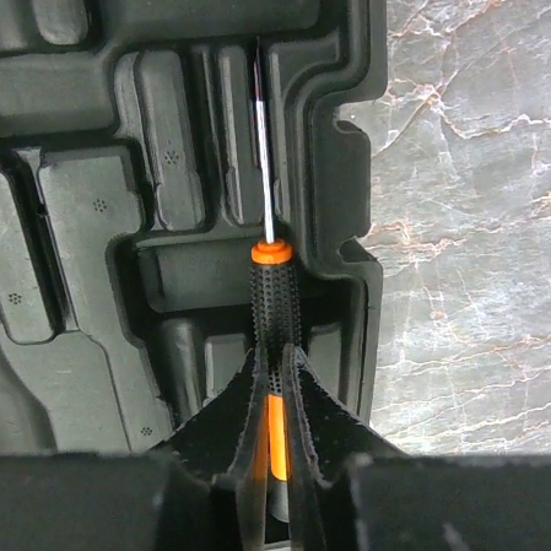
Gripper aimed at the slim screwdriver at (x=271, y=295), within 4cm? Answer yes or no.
Yes.
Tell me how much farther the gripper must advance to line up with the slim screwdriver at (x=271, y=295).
0.007m.
